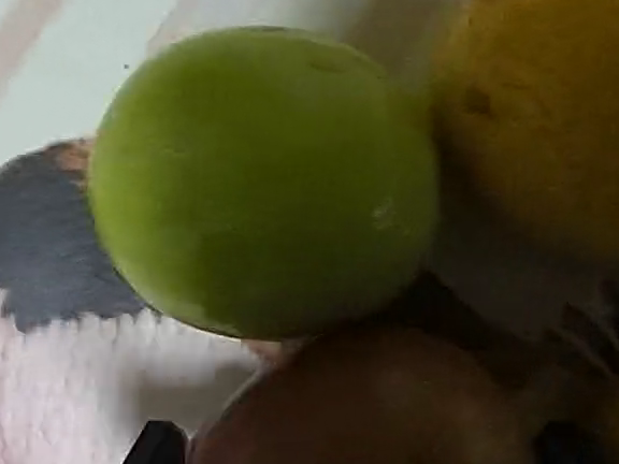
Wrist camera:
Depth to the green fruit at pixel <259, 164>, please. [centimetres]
Roughly 9.0 centimetres.

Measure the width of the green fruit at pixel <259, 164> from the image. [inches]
Around 2.2 inches across.

